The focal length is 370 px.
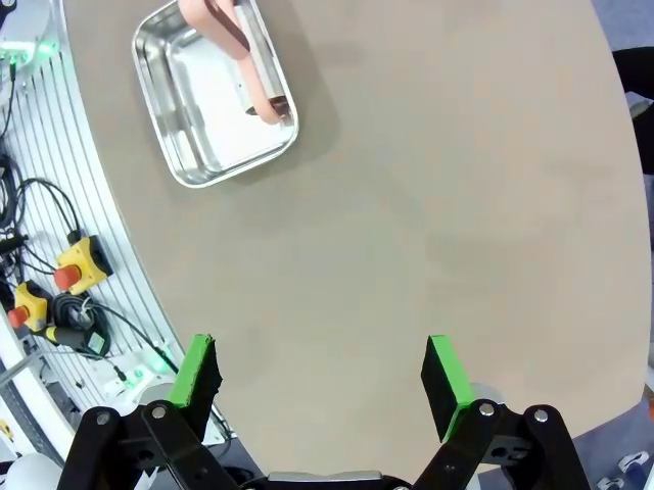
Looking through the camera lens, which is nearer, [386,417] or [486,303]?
[486,303]

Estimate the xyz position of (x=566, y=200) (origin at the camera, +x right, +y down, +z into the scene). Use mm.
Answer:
(251, -55, 333)

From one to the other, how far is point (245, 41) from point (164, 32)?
12.7 centimetres

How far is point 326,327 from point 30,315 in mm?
642

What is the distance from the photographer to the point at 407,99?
327 mm

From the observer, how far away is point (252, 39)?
27.1cm

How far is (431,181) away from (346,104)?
4.34 inches

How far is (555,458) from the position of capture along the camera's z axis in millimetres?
70

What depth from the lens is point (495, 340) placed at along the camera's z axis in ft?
1.263

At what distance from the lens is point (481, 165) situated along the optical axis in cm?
33.6

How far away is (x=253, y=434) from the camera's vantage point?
18.22 inches

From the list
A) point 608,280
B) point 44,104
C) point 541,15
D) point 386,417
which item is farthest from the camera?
point 44,104

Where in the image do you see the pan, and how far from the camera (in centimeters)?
(215, 92), 34.4 centimeters

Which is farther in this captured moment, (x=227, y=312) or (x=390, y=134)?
(x=227, y=312)

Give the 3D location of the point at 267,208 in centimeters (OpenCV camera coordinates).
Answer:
(-6.2, -4.5, 37.2)

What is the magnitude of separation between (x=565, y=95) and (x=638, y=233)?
0.187 metres

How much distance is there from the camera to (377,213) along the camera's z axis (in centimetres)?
36.2

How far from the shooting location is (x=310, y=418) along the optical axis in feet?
1.452
